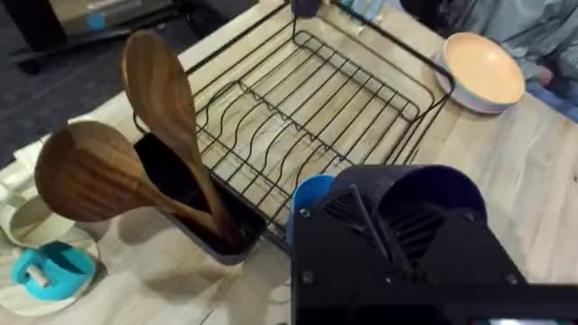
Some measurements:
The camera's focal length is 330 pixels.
the point at (431, 106) distance from viewpoint: 21.6 inches.
the point at (387, 154)–the point at (247, 133) distance: 9.3 inches.
deeper object, the point at (44, 288) vs the point at (387, 154): The point at (387, 154).
farthest of the point at (247, 133) and the point at (193, 309): The point at (247, 133).
